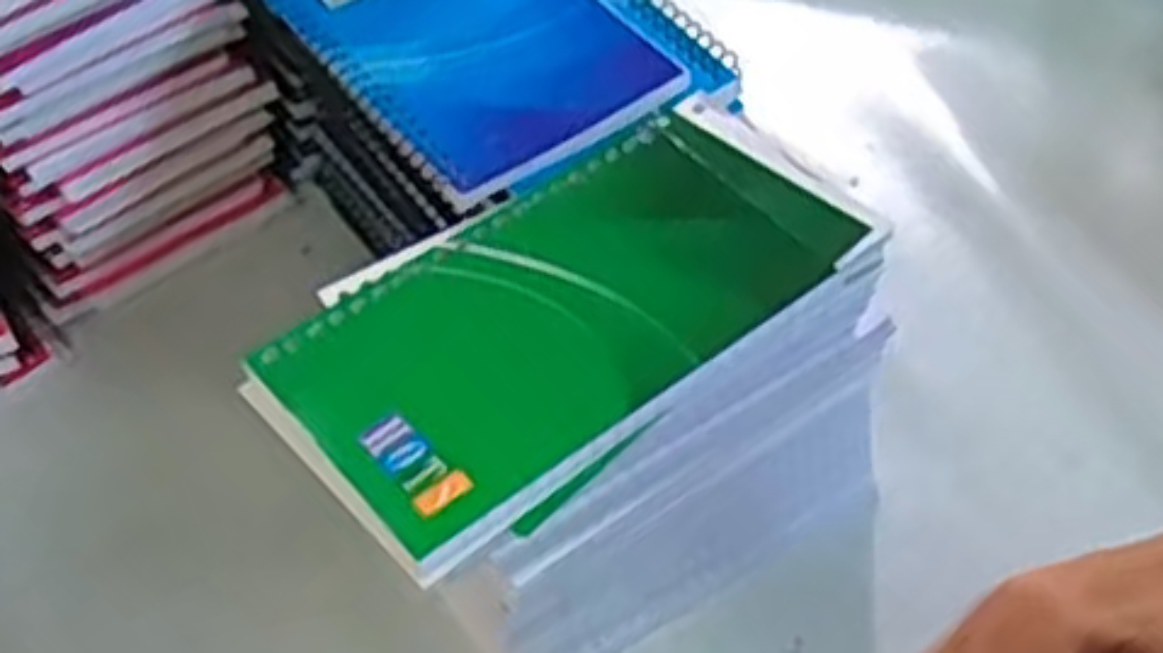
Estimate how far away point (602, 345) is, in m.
0.375
